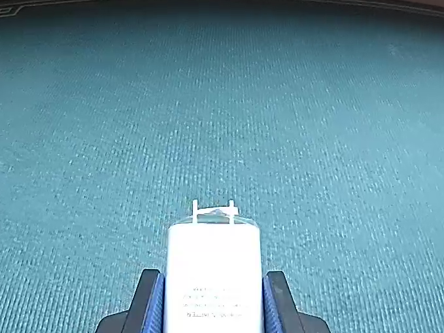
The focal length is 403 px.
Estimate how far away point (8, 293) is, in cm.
15.6
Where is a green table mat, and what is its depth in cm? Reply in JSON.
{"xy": [143, 125], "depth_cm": 23.8}
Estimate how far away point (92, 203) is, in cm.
19.5
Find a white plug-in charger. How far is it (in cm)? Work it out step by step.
Position in the image: (212, 295)
Edge pixels: (165, 283), (262, 283)
Span in the image = 262 - 165 = 97 px
True span: about 2.8 cm
Distance = focal length * true span / span in the image = 403 * 2.8 / 97 = 11.6 cm
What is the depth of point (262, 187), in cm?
20.5
